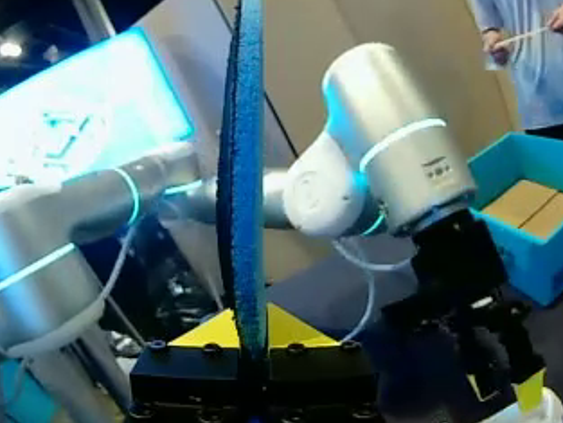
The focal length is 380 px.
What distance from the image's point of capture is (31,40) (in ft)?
12.802

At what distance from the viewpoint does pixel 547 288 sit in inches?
20.10

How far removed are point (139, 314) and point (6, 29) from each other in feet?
14.356

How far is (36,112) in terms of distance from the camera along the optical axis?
1496 millimetres

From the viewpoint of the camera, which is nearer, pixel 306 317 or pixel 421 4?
pixel 306 317

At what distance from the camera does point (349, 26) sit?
1.953 m

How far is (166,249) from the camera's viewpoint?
2.360m

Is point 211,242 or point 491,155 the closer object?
point 491,155

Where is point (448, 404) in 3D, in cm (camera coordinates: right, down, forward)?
(25.7, 30.0, 48.8)

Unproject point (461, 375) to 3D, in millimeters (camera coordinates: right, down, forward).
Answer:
(289, 269, 521)

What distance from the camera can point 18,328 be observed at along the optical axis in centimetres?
31.1

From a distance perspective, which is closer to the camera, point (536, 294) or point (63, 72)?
point (536, 294)

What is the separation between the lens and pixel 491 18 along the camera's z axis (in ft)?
3.372

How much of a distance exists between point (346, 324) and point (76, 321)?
0.574m

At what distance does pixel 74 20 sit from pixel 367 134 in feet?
17.235

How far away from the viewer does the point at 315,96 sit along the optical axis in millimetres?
1920

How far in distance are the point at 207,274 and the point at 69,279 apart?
6.860 feet

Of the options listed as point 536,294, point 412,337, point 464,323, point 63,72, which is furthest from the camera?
point 63,72

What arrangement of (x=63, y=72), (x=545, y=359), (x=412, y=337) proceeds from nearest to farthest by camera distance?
(x=545, y=359) < (x=412, y=337) < (x=63, y=72)

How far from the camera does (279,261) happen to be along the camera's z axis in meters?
2.153

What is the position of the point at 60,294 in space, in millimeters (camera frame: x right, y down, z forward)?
(-227, 93, 341)

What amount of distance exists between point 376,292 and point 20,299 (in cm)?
70.7

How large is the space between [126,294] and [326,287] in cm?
170.1
